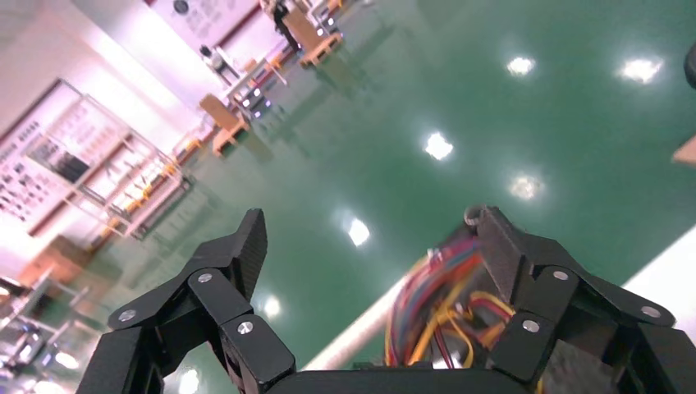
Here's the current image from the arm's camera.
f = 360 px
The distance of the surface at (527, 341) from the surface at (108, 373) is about ninety-four millimetres.
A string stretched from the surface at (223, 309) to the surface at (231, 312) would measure three millimetres.
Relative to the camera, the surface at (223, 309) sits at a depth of ninety-five millimetres.
